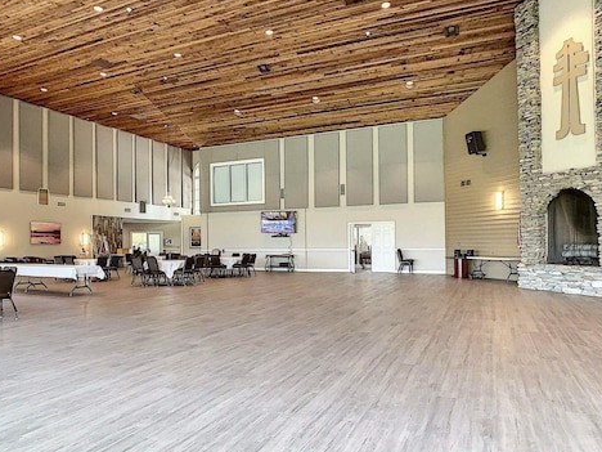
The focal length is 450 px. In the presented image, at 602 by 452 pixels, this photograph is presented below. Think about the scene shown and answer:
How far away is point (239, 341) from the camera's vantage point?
16.5ft

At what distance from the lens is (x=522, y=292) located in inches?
375

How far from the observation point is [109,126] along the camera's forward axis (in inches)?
734

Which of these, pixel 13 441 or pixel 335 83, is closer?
pixel 13 441

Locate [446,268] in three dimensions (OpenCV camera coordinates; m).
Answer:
(4.97, 1.47, 15.47)

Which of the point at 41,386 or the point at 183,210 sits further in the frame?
the point at 183,210

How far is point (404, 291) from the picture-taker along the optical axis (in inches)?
400

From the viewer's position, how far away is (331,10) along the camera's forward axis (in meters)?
9.58

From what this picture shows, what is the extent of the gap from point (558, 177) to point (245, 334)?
24.3 feet

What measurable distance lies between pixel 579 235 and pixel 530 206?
3.86 ft

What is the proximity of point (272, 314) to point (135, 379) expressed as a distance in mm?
3443

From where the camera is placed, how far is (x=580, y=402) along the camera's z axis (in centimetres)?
304

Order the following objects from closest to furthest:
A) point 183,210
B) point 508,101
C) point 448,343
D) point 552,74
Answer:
point 448,343, point 552,74, point 508,101, point 183,210

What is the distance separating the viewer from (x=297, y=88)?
45.1 feet

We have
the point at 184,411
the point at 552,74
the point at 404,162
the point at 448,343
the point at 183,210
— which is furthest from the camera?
the point at 183,210

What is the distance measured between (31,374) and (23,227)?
539 inches

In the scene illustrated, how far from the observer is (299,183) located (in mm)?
17847

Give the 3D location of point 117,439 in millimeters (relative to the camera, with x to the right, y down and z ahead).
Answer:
(-1043, 1216, 2496)

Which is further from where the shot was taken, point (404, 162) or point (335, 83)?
point (404, 162)

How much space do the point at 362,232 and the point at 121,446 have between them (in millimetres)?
20467

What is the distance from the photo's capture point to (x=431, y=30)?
1044cm

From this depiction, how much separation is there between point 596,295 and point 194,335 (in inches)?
297

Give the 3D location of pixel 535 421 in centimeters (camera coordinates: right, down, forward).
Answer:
(143, 119, 271)
